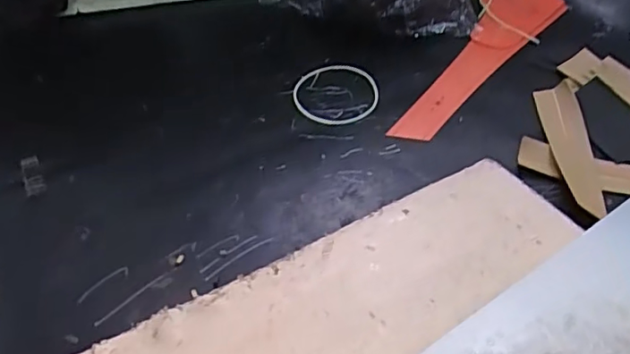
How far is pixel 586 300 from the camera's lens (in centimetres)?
26.1

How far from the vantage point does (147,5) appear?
0.61 metres

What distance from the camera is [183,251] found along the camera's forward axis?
0.35m

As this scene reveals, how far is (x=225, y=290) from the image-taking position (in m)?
0.30

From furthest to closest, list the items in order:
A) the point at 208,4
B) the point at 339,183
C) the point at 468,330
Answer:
the point at 208,4 > the point at 339,183 > the point at 468,330

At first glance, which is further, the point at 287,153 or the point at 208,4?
the point at 208,4

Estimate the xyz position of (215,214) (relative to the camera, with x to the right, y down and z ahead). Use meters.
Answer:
(-0.066, 0.025, 0.380)

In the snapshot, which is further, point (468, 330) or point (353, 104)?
point (353, 104)

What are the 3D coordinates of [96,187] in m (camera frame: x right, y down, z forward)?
(-0.155, 0.007, 0.408)

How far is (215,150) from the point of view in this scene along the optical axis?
430 millimetres

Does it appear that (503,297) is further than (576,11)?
No

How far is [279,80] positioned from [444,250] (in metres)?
0.24

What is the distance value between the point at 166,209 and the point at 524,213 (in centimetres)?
22.5

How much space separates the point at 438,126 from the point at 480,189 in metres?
0.10

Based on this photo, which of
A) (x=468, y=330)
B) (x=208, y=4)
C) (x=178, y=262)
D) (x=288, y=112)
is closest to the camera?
(x=468, y=330)

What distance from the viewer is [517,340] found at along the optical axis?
24.8cm

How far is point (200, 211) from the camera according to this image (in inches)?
15.02

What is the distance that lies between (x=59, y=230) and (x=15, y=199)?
60mm

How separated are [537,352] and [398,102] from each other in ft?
0.82

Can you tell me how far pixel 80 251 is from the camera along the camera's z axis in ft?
1.18

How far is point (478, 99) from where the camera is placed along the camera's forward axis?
1.485 feet

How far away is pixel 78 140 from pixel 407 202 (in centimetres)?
28.0

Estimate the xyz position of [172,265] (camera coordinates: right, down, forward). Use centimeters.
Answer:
(-8.5, 5.3, 34.4)
